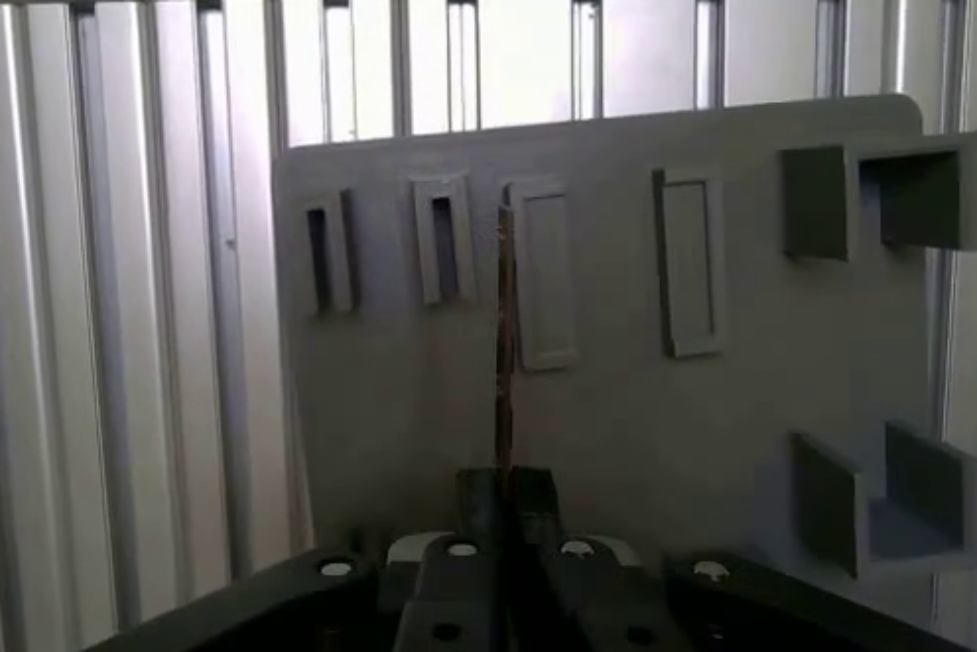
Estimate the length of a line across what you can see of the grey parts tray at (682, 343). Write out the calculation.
True size ≈ 20.5 cm
Opposite edges: (296, 381), (925, 336)
Apparent size = √((925 − 296)² + (381 − 336)²) = 631 px
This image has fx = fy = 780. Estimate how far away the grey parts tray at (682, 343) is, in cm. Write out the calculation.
Distance = focal length × true size / apparent size = 780 × 20.5 / 631 = 25.3 cm
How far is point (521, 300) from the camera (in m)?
0.24
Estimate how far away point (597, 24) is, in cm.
24.6
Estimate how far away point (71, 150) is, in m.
0.25
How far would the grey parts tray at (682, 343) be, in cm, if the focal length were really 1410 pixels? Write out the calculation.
Distance = focal length × true size / apparent size = 1410 × 20.5 / 631 = 45.8 cm
